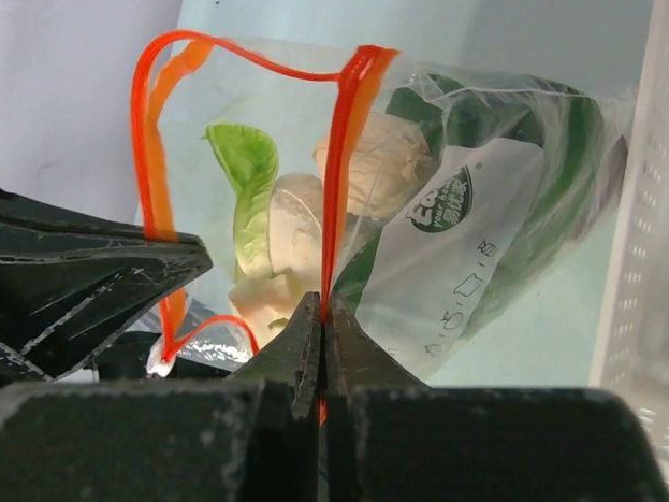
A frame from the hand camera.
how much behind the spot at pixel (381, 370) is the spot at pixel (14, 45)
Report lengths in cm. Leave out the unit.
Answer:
47.3
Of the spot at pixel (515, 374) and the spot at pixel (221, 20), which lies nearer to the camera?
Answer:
spot at pixel (515, 374)
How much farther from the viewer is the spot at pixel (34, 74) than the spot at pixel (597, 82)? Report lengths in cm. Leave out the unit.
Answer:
26.8
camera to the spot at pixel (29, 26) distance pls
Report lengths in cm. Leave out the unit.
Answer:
56.2
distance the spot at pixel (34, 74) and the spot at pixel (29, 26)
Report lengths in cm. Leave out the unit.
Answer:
5.7
